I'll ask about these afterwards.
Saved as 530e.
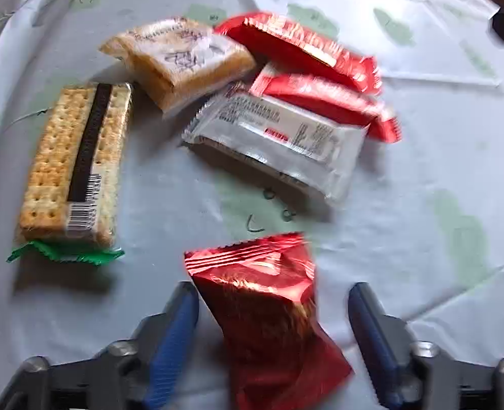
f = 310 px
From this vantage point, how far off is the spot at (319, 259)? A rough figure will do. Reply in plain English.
Maybe 6 inches.
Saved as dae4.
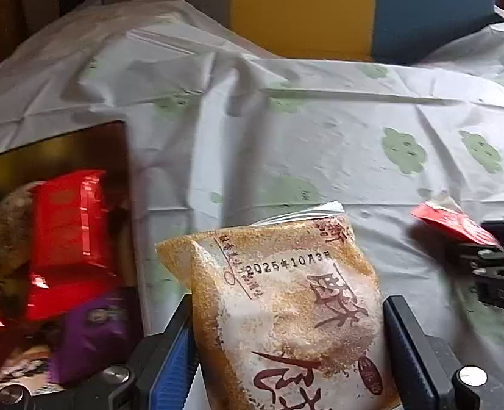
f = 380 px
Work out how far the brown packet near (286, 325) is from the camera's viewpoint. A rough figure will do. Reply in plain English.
It's roughly 4 inches from the lens.
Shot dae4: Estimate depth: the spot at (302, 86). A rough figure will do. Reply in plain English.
That's 16 inches.
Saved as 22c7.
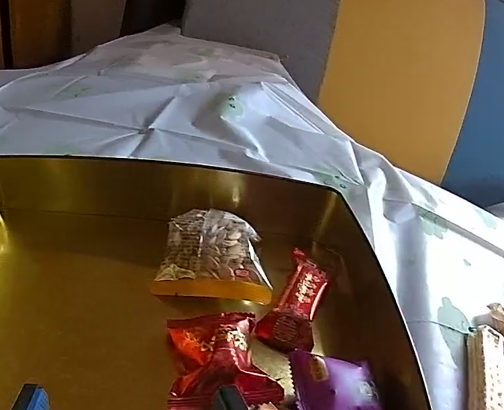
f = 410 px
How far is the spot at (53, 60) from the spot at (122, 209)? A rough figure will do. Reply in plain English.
Around 47 inches.
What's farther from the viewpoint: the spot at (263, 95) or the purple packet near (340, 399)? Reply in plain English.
My answer is the spot at (263, 95).
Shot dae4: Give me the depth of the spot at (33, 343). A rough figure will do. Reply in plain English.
7 inches or so.
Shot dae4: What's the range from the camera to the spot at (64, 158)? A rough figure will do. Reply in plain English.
Approximately 11 inches.
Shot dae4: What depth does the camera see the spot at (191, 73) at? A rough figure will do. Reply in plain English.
I'd estimate 17 inches.
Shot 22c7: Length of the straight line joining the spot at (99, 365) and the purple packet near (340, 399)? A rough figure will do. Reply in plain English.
It's about 5 inches.
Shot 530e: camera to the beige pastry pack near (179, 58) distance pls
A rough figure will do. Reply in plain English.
Roughly 6 inches.
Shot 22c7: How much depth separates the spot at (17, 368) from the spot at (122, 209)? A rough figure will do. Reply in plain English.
Looks like 5 inches.
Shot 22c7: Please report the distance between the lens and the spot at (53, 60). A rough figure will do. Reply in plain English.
Maybe 49 inches.
